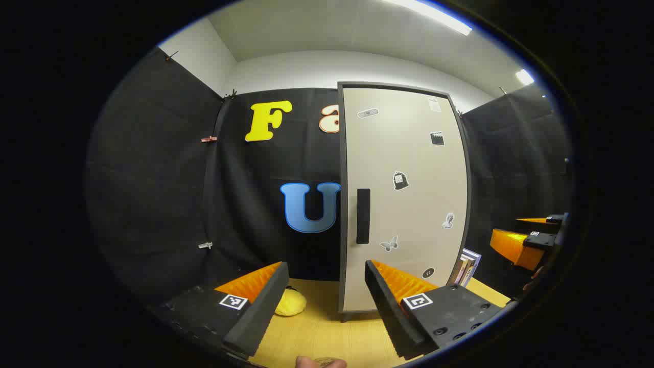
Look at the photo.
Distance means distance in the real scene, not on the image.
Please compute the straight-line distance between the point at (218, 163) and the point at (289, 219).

around 57.8 centimetres

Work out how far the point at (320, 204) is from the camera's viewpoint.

around 84.8 centimetres

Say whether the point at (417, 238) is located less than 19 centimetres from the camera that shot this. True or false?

false

